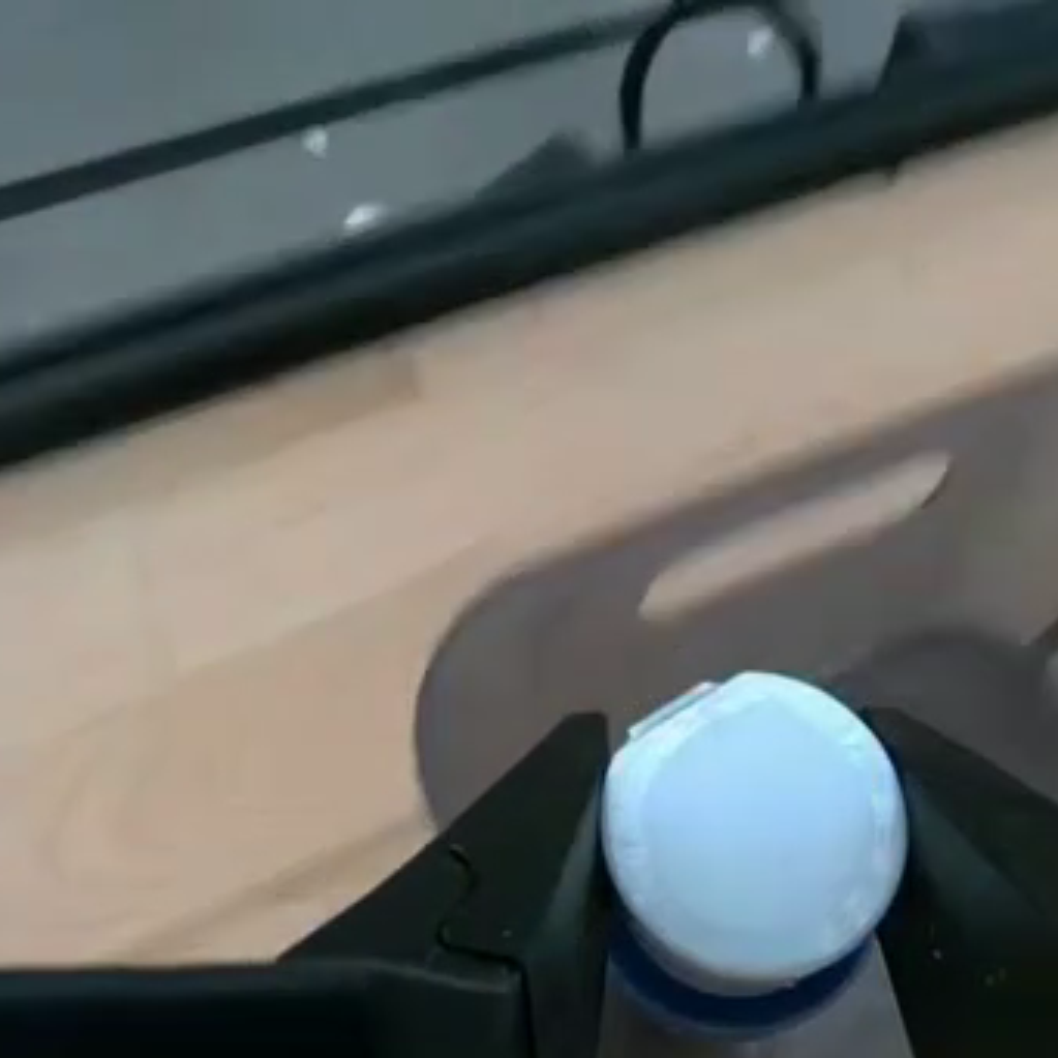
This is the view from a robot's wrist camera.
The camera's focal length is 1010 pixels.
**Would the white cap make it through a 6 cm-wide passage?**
yes

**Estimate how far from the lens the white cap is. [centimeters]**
8.6 cm

